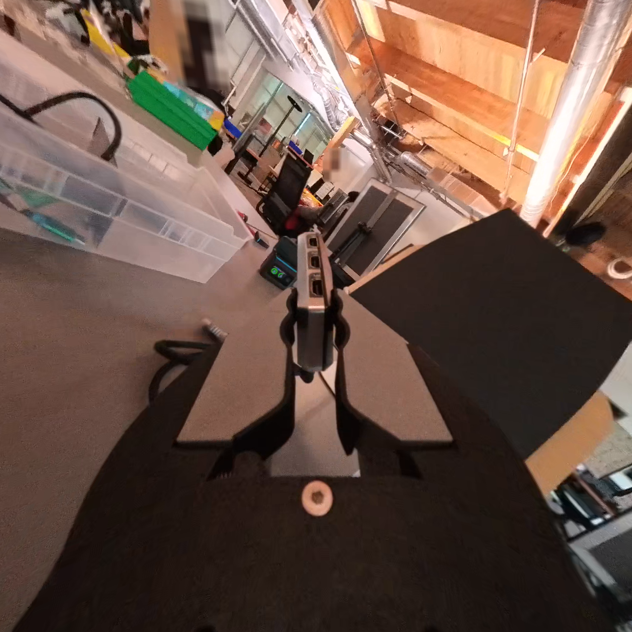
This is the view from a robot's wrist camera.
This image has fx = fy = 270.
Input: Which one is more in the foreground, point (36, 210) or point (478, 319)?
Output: point (36, 210)
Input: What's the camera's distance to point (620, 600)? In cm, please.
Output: approx. 54.6 centimetres
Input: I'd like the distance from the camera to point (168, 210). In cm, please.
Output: approx. 28.0 centimetres
